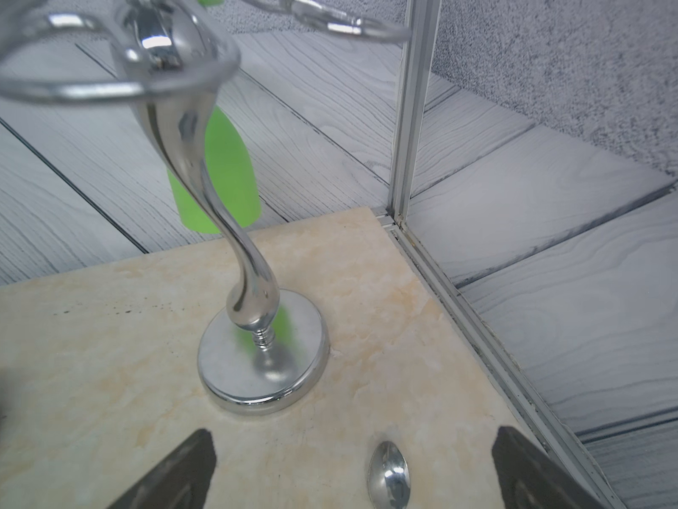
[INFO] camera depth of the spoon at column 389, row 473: 23.7 cm
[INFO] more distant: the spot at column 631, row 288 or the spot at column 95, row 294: The spot at column 95, row 294
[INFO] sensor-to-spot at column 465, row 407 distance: 28.2 cm
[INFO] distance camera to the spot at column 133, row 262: 44.8 cm
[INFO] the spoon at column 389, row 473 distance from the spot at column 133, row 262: 44.2 cm
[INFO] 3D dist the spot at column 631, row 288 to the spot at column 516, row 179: 15.4 cm
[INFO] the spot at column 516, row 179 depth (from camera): 33.6 cm
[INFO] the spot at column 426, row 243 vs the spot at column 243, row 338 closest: The spot at column 243, row 338
